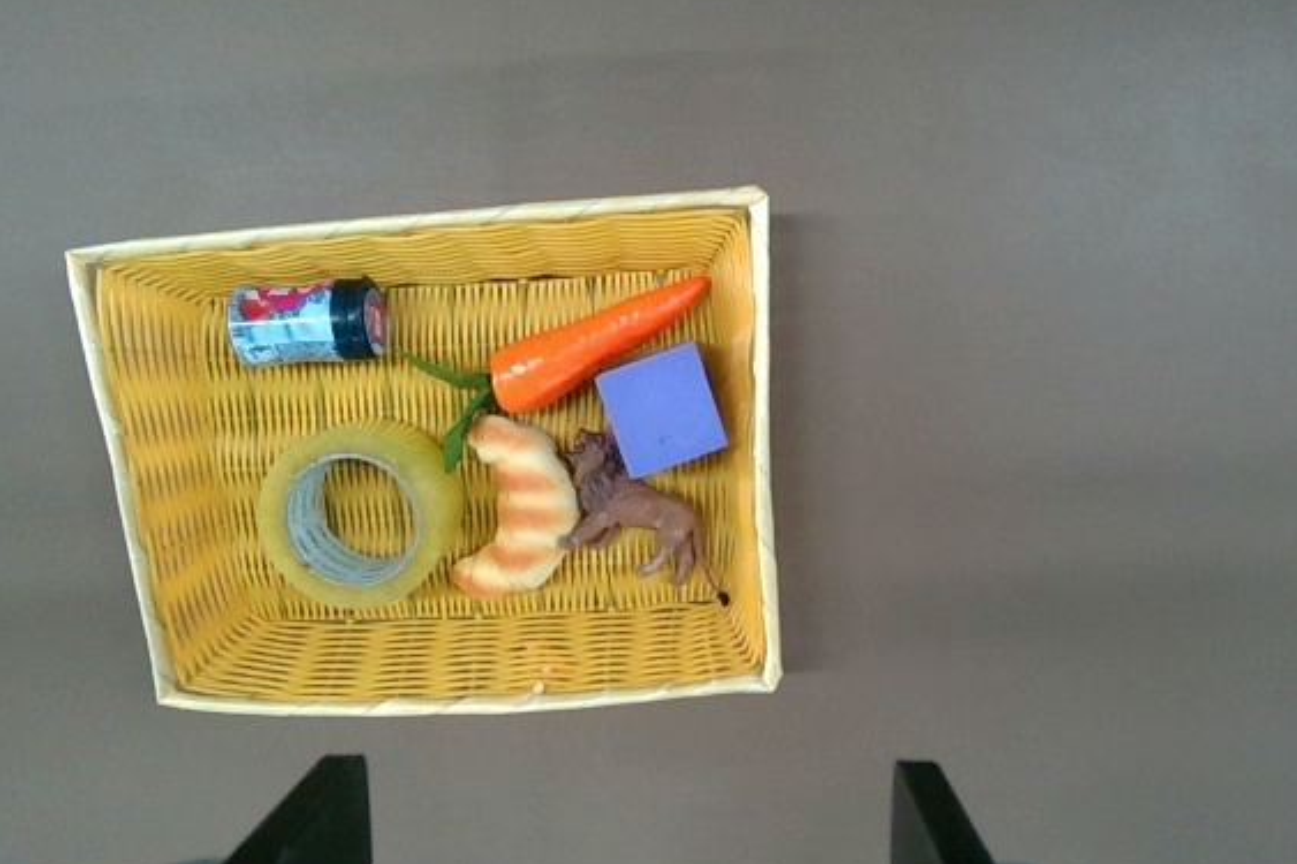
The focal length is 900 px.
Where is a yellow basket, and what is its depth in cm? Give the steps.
Location: (199, 425)
Edges: (118, 491), (766, 439)
Size in pixels = √((766 − 118)² + (491 − 439)²) = 650 px
Real size ≈ 38.2 cm
Distance = focal length × real size / size in pixels = 900 × 38.2 / 650 = 52.9 cm
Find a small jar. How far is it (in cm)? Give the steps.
Location: (328, 321)
Edges: (228, 326), (385, 317)
Size in pixels = √((385 − 228)² + (326 − 317)²) = 157 px
Real size ≈ 8.6 cm
Distance = focal length × real size / size in pixels = 900 × 8.6 / 157 = 49.3 cm
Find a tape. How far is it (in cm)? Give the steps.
Location: (316, 563)
Edges: (256, 514), (461, 514)
Size in pixels = 461 − 256 = 205 px
Real size ≈ 11.9 cm
Distance = focal length × real size / size in pixels = 900 × 11.9 / 205 = 52.2 cm
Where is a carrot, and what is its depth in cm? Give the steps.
Location: (533, 372)
Edges: (494, 388), (682, 313)
Size in pixels = √((682 − 494)² + (388 − 313)²) = 202 px
Real size ≈ 12.0 cm
Distance = focal length × real size / size in pixels = 900 × 12.0 / 202 = 53.5 cm
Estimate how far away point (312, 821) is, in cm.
12.7
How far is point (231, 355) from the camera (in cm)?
55.7
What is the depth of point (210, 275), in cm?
51.7
